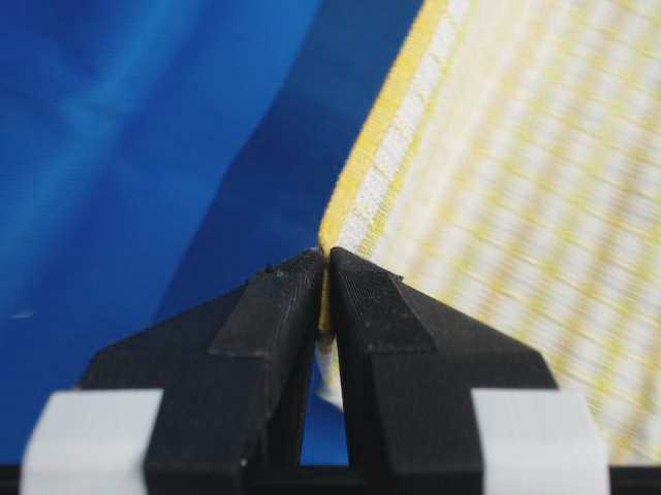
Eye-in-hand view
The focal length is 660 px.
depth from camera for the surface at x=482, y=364 84 mm
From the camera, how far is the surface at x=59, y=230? 210 mm
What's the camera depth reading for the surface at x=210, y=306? 112 mm
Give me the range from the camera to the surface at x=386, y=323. 103 mm
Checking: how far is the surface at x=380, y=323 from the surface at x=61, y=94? 168 mm
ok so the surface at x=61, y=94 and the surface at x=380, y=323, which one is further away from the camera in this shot the surface at x=61, y=94
